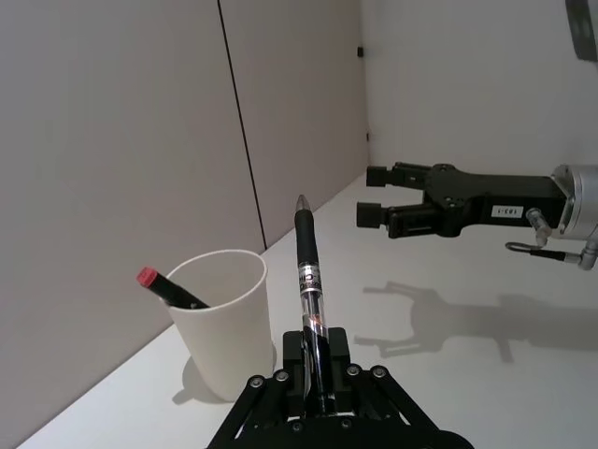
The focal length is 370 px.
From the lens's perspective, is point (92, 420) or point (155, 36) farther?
point (155, 36)

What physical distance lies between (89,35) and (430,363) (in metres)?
0.430

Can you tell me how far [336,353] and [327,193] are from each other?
1.831 feet

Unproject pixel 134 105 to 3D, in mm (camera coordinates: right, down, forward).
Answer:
(-166, -113, 364)

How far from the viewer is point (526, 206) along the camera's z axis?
0.896ft

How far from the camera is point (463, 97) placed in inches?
25.77

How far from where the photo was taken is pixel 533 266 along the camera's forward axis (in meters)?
0.457

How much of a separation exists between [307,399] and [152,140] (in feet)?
1.069

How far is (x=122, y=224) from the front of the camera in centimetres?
37.1

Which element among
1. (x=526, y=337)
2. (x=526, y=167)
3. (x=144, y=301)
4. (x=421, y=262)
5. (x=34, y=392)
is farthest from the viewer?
(x=526, y=167)

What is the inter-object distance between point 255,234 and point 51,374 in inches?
11.47

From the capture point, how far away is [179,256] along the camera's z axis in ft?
1.430

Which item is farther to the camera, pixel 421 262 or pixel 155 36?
pixel 421 262

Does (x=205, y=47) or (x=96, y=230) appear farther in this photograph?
(x=205, y=47)

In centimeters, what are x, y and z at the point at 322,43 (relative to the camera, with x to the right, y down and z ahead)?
(3.7, -29.6, 61.9)

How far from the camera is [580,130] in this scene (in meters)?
0.577

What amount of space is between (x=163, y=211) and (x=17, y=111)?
16.1 cm

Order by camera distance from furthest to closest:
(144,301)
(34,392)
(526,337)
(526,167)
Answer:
(526,167), (144,301), (526,337), (34,392)

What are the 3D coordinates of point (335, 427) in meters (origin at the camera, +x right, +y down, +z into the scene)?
(0.011, 0.064, 0.111)

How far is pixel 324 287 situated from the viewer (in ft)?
1.545

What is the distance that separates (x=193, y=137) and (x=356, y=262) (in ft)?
0.880

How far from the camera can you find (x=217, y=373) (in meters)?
0.315

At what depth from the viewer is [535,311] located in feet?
1.274
